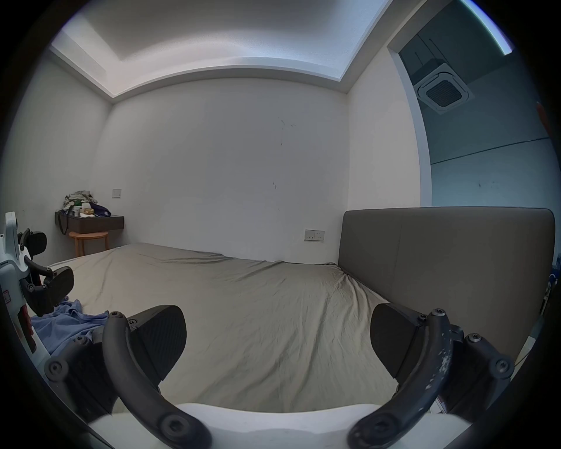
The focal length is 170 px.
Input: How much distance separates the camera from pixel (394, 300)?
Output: 65 centimeters
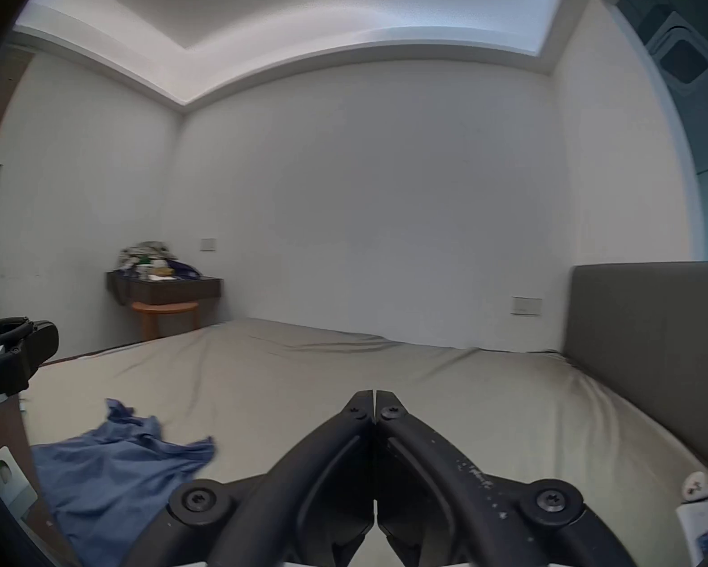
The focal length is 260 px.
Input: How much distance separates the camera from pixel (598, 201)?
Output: 81 centimeters
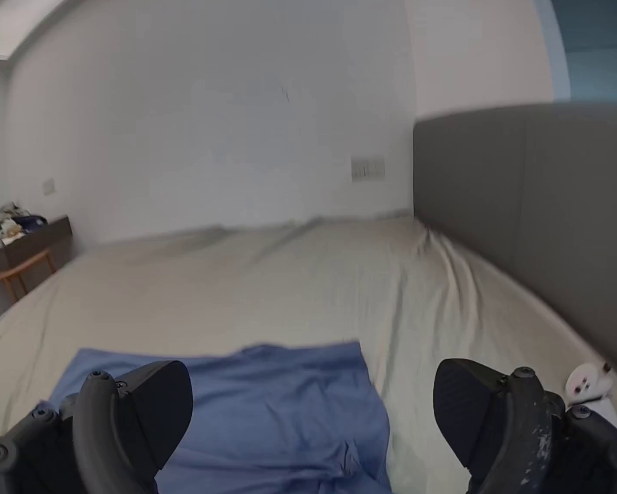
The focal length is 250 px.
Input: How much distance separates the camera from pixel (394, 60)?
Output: 98 centimeters
